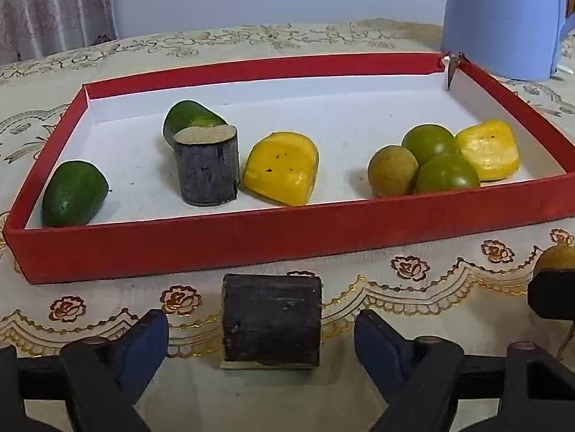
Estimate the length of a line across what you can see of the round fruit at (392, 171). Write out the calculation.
Real span ≈ 2.7 cm
Opposite edges: (367, 171), (417, 171)
Span in the image = 417 - 367 = 50 px
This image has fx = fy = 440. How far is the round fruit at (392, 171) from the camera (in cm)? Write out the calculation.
Depth = focal length * real span / span in the image = 440 * 2.7 / 50 = 23.8 cm
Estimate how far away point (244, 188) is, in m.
0.25
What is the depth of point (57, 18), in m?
1.03
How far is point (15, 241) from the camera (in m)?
0.17
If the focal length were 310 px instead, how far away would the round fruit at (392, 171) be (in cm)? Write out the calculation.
Depth = focal length * real span / span in the image = 310 * 2.7 / 50 = 16.7 cm
